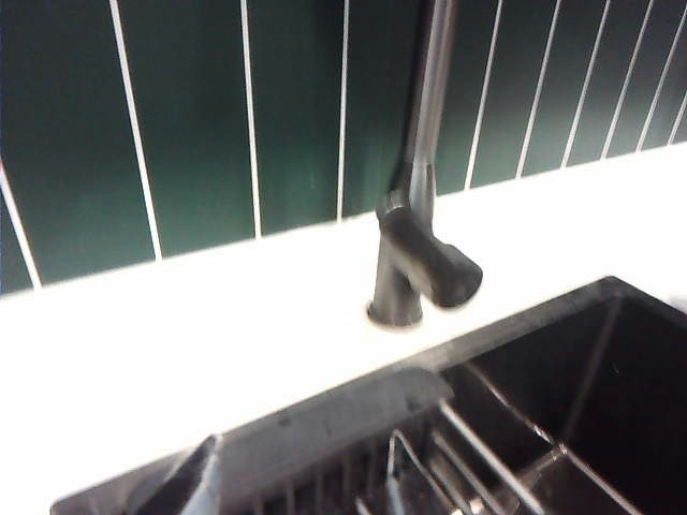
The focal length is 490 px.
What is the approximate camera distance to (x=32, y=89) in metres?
0.273

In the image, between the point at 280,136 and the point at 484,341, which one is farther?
the point at 484,341

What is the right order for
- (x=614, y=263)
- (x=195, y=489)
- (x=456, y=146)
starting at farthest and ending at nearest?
(x=614, y=263) > (x=456, y=146) > (x=195, y=489)

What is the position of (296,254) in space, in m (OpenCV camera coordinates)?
(-0.047, -0.003, 0.411)

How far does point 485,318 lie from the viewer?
1.402ft

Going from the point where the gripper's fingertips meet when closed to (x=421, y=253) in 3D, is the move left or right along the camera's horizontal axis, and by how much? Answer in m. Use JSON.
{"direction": "right", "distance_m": 0.057}

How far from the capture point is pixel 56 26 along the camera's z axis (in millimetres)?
265

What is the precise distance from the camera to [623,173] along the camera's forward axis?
0.628 meters

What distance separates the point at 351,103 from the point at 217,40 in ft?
0.375

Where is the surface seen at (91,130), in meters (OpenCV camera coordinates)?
(-0.159, -0.078, 0.299)

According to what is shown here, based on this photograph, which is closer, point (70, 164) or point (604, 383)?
point (70, 164)

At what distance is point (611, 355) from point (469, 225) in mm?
188

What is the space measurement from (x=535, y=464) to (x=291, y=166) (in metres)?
0.412

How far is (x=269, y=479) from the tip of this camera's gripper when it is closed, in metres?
0.205

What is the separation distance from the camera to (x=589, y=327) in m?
0.465

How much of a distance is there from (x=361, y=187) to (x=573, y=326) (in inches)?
9.14

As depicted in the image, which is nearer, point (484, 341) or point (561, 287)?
point (484, 341)

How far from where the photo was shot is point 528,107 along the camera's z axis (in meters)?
0.503

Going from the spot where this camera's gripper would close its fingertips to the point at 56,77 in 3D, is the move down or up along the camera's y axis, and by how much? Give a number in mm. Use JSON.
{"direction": "up", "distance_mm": 140}

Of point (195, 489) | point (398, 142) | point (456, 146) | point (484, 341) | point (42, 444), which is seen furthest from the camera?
point (456, 146)

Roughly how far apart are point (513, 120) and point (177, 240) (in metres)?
0.349

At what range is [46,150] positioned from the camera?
11.45 inches

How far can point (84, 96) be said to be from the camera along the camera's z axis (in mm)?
288

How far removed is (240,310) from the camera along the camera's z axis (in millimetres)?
407

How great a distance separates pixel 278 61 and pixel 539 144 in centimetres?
32.5

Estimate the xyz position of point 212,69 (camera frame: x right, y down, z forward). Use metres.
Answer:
(-0.092, -0.124, 0.319)

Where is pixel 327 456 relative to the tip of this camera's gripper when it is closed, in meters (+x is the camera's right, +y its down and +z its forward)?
(-0.006, 0.081, 0.198)
